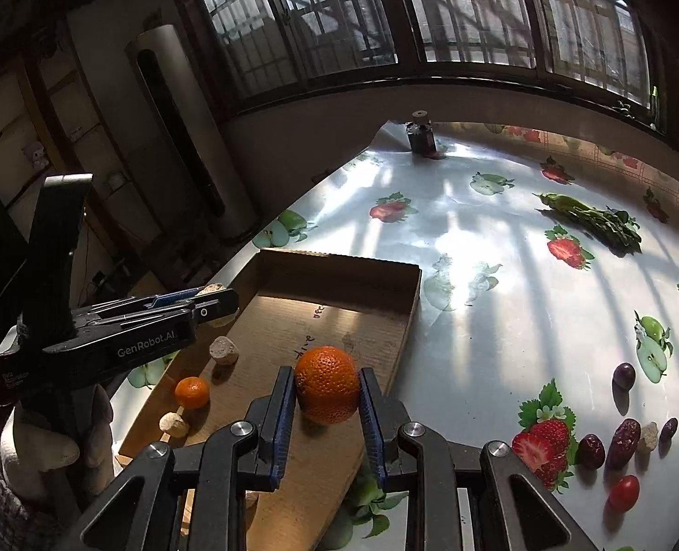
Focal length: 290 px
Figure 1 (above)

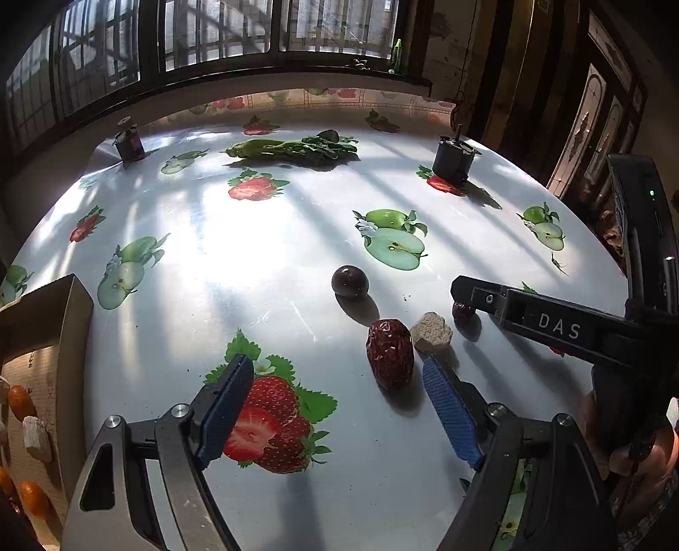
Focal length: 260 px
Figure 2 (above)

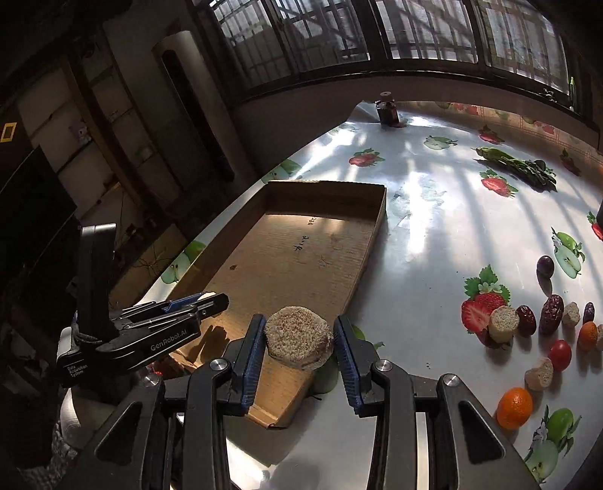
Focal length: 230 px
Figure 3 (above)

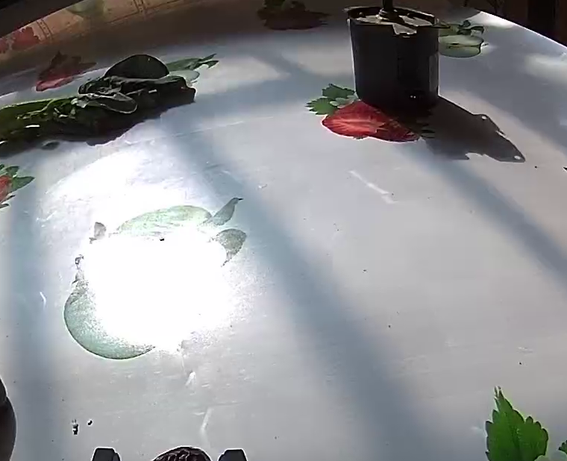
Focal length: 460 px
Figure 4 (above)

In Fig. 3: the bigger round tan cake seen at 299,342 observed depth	0.107 m.
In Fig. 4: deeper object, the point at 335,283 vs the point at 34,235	The point at 34,235.
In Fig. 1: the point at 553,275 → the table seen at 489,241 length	0.096 m.
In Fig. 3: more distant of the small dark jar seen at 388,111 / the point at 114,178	The point at 114,178.
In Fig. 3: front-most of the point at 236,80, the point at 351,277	The point at 351,277.
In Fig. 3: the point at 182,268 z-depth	0.338 m.
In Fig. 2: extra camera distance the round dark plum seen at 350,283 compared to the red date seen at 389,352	0.037 m.
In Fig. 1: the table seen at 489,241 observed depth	0.325 m.
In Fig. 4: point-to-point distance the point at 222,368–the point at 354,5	0.482 m.
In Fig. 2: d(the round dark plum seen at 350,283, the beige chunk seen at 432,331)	0.065 m.
